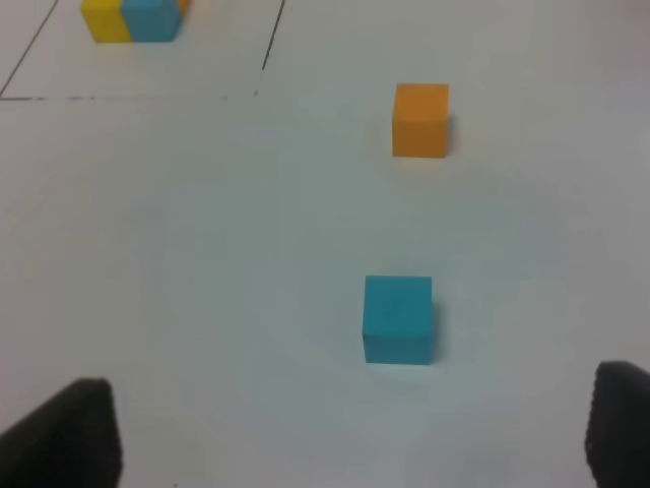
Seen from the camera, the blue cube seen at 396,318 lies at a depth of 0.358 m.
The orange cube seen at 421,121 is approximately 0.040 m in width.
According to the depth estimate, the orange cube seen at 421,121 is 0.458 m from the camera.
